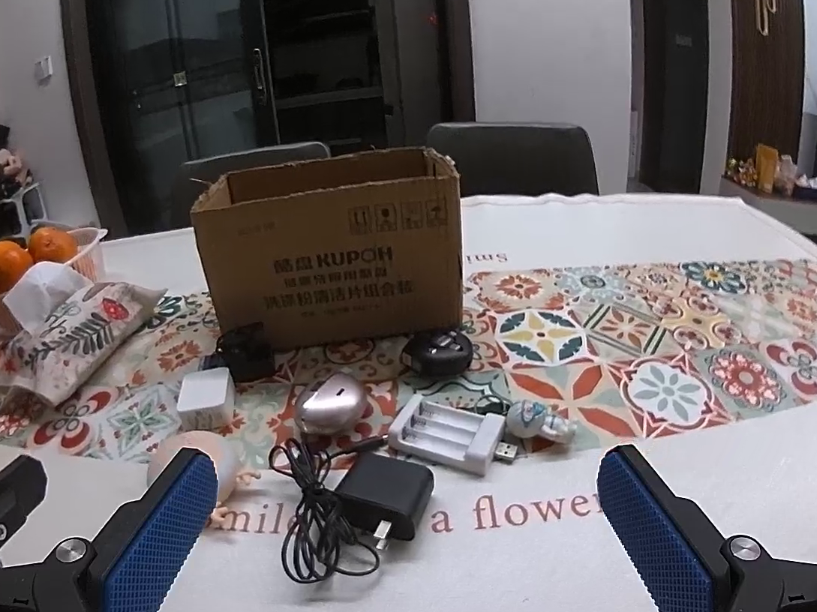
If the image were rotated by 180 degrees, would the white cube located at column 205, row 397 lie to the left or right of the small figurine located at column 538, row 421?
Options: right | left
right
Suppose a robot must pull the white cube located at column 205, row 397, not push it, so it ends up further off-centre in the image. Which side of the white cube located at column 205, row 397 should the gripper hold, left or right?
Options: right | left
left
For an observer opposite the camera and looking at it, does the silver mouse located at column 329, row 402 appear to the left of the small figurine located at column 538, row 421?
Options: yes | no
no
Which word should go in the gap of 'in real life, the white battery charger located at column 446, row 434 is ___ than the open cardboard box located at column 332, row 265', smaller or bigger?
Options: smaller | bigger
smaller
